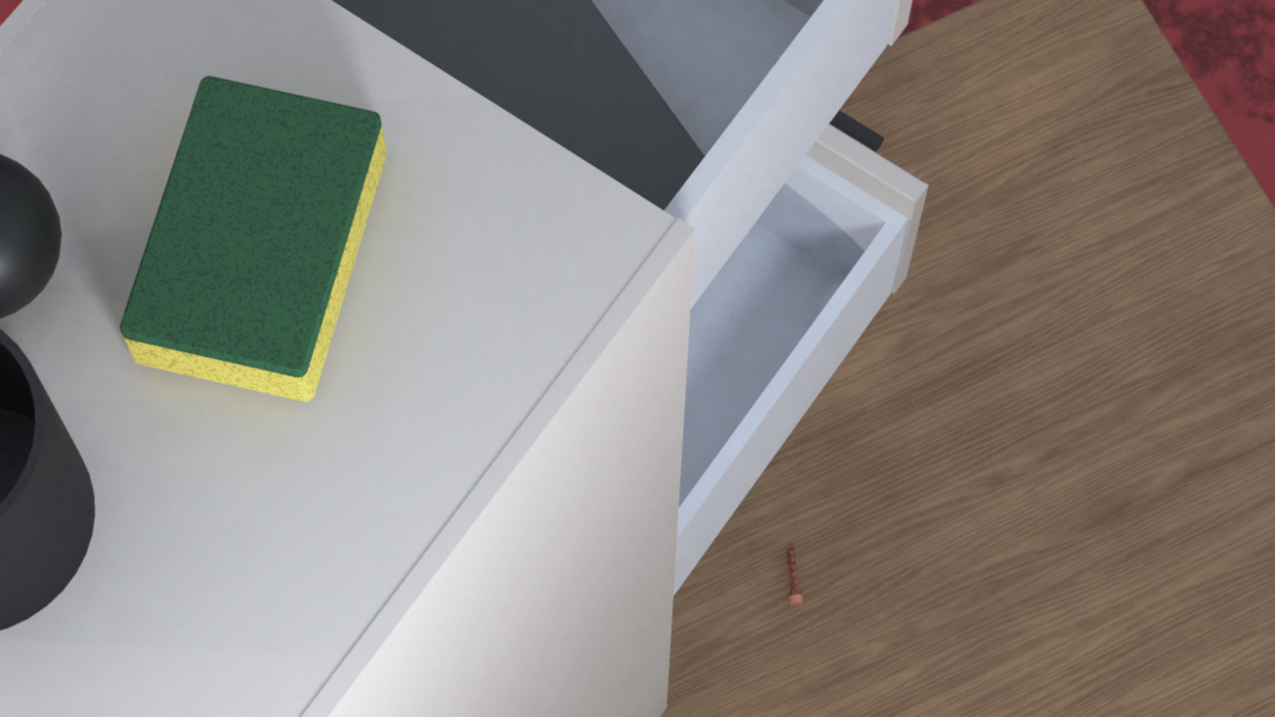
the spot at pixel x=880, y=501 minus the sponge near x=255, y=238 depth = 27.1 inches.
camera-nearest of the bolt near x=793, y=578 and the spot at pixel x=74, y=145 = The spot at pixel x=74, y=145.
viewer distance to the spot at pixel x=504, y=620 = 40.9 inches.
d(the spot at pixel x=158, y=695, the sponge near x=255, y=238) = 6.0 inches.
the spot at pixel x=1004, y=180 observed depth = 66.0 inches.
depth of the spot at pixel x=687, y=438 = 57.7 inches.
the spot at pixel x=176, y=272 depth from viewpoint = 35.8 inches.
